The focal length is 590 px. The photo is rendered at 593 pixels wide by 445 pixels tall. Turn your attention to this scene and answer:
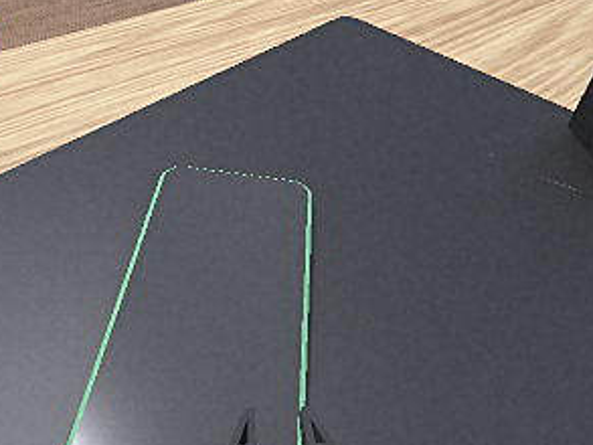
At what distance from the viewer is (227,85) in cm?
35.6

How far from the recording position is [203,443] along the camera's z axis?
19.3 cm

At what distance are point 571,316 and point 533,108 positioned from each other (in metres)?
0.165

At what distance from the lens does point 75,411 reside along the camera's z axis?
20.2 cm

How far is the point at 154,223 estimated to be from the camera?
0.256m

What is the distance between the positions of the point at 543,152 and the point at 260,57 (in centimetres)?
18.2

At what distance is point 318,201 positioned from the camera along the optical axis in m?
0.292

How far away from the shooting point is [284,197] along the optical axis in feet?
0.914

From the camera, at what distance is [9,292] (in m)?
0.230

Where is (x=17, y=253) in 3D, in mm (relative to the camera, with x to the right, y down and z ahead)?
(-118, 13, 244)

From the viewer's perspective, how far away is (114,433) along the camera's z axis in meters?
0.190

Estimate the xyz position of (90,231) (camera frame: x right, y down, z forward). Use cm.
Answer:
(-9.2, 0.4, 25.8)
